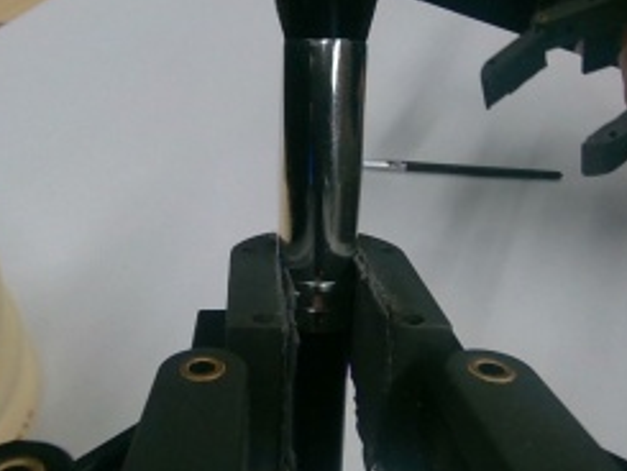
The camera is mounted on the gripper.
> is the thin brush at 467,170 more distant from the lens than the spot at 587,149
yes
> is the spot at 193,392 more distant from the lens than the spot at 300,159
no
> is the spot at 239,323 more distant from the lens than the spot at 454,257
no
